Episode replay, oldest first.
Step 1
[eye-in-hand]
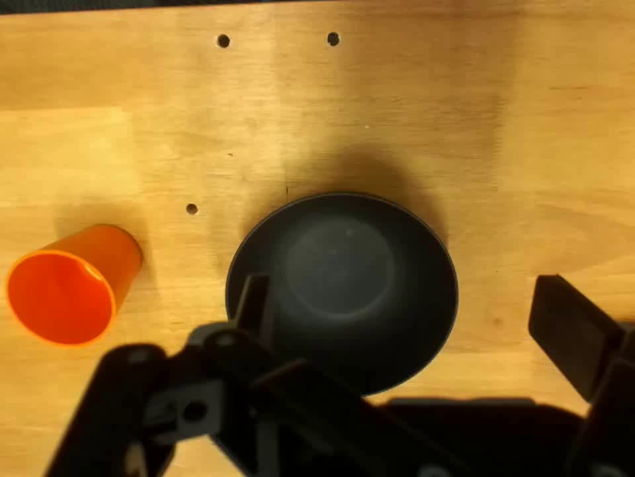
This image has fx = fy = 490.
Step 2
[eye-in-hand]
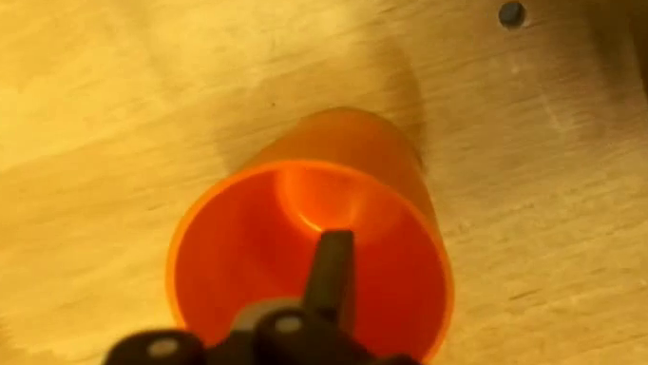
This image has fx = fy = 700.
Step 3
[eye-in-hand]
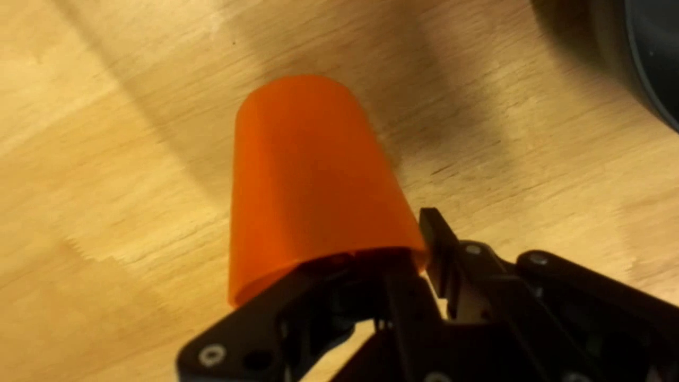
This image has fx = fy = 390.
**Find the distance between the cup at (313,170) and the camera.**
13.6 cm

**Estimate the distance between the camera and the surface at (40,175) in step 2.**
28.7 cm

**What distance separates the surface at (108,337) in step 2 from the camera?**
31.1 cm

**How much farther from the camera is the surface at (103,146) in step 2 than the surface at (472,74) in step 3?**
8.8 cm

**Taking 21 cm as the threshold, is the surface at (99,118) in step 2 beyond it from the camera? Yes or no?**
yes

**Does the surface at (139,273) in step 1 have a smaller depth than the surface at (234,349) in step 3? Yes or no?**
no

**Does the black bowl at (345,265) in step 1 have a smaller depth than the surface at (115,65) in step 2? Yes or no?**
no

